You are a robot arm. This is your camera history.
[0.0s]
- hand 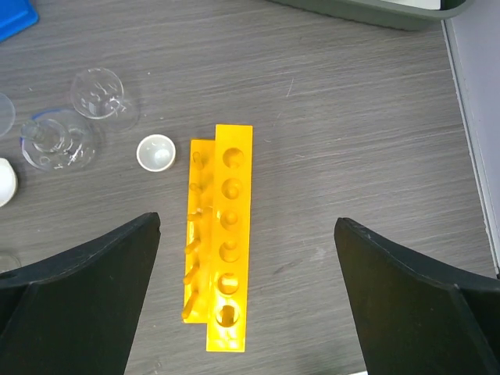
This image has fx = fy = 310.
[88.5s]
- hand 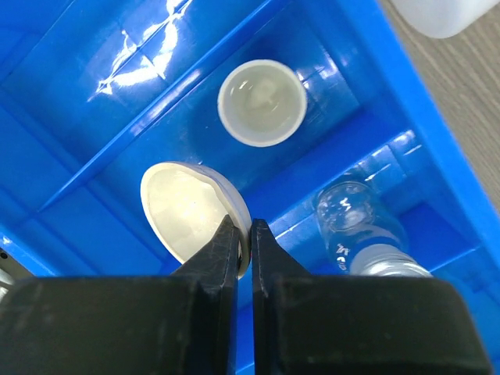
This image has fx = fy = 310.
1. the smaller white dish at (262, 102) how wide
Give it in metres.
0.045 m.
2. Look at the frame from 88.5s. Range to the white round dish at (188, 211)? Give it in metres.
0.146 m.
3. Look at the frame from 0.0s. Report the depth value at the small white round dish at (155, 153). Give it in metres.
0.393 m.
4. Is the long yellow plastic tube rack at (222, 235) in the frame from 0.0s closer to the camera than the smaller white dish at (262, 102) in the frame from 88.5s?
No.
